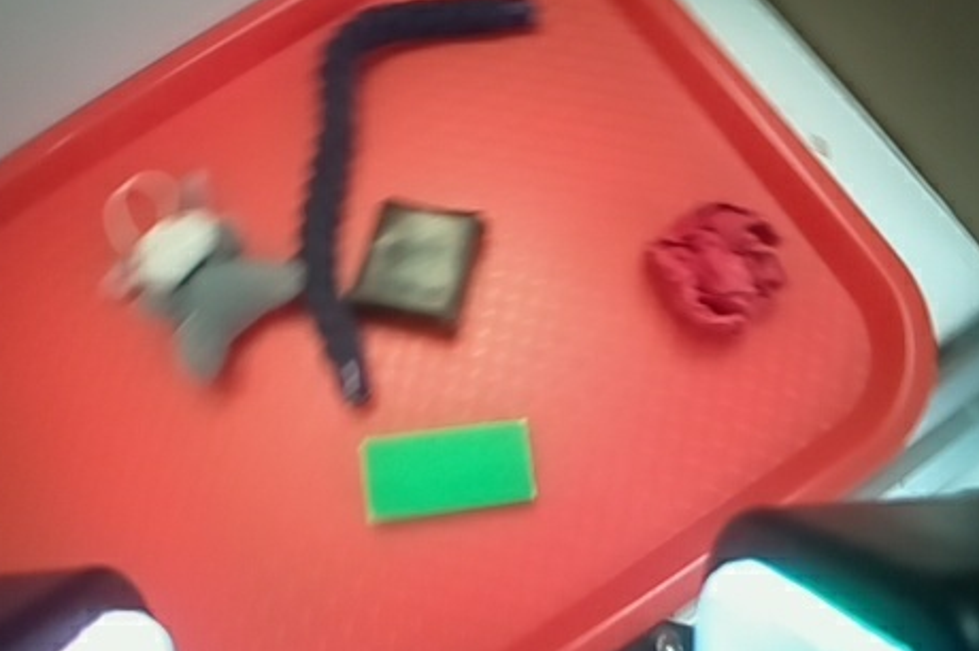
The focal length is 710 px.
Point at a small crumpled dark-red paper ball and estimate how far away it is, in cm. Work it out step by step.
Position in the image: (720, 266)
Opposite edges: (674, 312), (764, 222)
Size in the image = √((764 − 674)² + (312 − 222)²) = 127 px
True size ≈ 4.5 cm
Depth = focal length × true size / size in the image = 710 × 4.5 / 127 = 25.2 cm
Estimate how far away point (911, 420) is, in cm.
25.0
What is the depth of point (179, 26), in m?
0.296
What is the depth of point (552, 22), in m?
0.308
